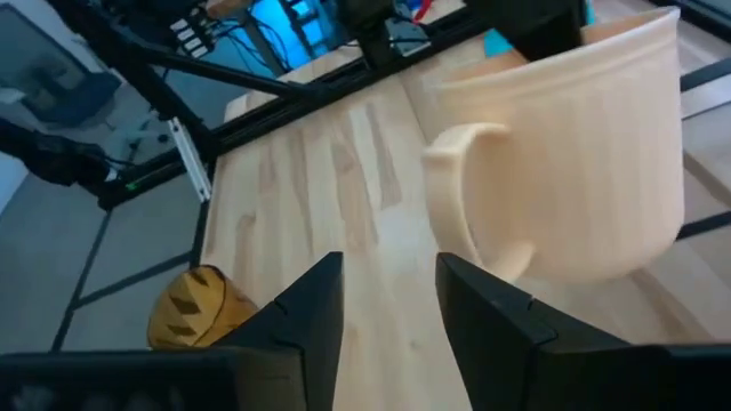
Prompt: Should a rope on the mug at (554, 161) be pulled rightwards to centre it in the frame?
Response: No

Prompt: If you pull the mug toward the centre of the photo, on which side of it are you, right or left?
Response: Left

